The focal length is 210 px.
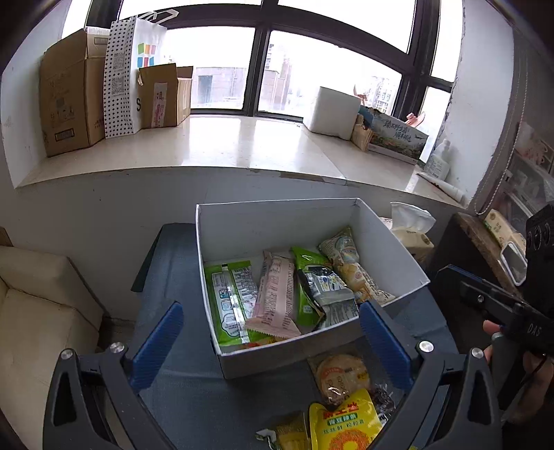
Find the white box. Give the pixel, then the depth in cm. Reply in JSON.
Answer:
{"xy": [391, 249], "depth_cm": 30.6}

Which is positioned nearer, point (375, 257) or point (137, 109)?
point (375, 257)

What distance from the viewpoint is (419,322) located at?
31.9cm

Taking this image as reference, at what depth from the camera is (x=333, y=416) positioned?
0.18 meters

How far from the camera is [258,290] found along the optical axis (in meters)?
0.30

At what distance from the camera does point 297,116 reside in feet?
2.63

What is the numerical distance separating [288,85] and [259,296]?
84.1 centimetres

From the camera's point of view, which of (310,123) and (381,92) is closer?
(310,123)

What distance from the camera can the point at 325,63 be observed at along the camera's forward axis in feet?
2.12

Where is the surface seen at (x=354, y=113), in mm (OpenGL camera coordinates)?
(292, 455, -623)

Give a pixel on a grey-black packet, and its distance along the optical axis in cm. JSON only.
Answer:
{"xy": [327, 284], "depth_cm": 27.4}

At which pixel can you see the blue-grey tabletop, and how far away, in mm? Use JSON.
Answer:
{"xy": [180, 391], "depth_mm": 196}

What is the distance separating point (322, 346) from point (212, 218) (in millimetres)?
225

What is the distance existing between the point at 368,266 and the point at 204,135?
1.641 feet

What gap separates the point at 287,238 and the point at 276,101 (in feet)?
2.29

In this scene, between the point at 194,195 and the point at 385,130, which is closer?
the point at 194,195

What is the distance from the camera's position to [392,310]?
0.24m

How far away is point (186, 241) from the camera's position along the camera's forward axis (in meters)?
0.39

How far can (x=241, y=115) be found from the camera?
749 millimetres

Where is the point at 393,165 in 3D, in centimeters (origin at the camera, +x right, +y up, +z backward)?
(40.4, 25.0, -60.2)
